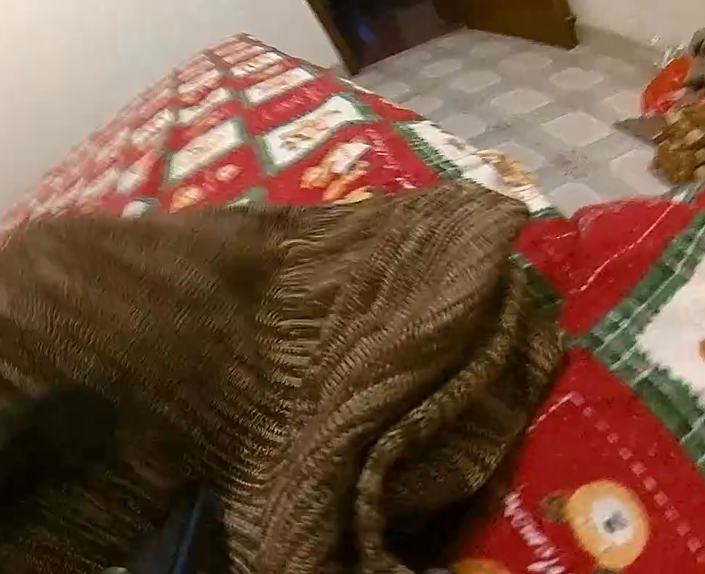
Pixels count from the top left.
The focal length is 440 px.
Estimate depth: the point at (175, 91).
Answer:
That's 76.2 cm.
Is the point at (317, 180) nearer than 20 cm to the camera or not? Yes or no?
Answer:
No.
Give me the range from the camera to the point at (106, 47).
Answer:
It's roughly 162.6 cm from the lens.
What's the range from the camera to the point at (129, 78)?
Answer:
Depth: 175.2 cm.
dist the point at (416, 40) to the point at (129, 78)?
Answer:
About 170.7 cm, straight-line.
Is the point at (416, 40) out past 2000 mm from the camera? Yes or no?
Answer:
Yes.
